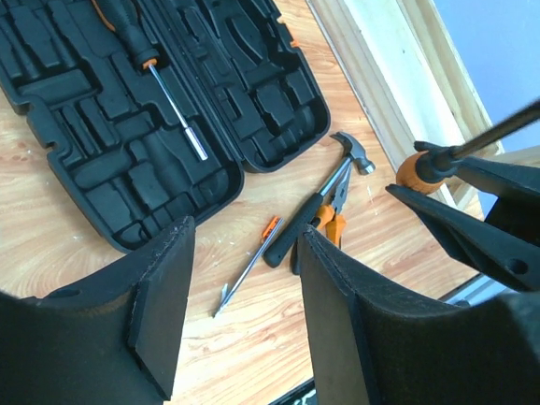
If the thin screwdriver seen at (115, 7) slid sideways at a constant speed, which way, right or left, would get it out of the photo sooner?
left

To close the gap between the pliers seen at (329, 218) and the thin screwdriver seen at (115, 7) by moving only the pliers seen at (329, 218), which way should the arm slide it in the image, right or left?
left

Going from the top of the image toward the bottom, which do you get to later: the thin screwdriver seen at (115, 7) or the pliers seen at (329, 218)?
the pliers

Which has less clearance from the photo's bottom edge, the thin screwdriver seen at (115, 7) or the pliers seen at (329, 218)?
the pliers

